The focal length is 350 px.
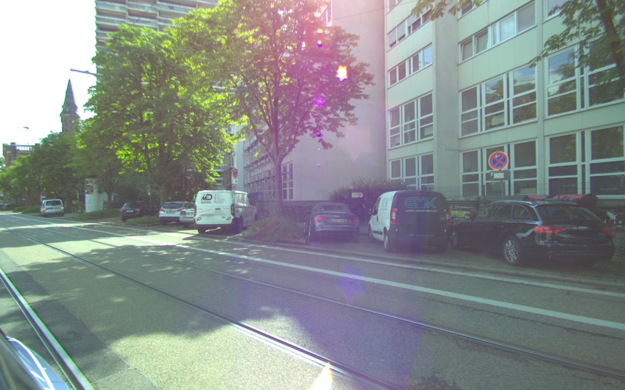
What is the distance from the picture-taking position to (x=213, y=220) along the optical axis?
1507 centimetres

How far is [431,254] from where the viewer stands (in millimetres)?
9157

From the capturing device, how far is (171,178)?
98.2ft

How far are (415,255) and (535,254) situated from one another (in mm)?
2779

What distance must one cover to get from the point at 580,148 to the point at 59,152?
177ft

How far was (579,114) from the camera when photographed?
14.9m

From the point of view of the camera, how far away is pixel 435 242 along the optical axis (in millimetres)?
9024

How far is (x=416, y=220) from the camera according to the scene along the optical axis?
9.06 metres

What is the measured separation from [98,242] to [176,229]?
6119mm

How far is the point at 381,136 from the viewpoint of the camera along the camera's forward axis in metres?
28.0

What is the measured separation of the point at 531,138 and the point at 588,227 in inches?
486

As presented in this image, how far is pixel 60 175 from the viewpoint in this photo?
4442 cm

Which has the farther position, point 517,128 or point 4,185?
point 4,185

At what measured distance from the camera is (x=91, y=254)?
10.1 metres

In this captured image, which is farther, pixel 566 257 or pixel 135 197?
pixel 135 197

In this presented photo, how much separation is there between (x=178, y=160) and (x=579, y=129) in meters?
27.3

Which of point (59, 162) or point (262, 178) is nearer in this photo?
point (262, 178)

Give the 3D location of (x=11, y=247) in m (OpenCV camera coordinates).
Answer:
(-10.68, 1.81, 12.33)

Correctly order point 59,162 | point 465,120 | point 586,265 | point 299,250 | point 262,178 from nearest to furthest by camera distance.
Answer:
point 586,265
point 299,250
point 465,120
point 262,178
point 59,162

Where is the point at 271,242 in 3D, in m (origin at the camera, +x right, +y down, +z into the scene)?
(-1.44, 1.64, 12.19)

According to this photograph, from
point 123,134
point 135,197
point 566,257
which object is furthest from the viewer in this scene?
point 135,197

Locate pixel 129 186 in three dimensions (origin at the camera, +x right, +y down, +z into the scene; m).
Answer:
(-21.75, -0.98, 41.20)

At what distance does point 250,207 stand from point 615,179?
15.9 metres
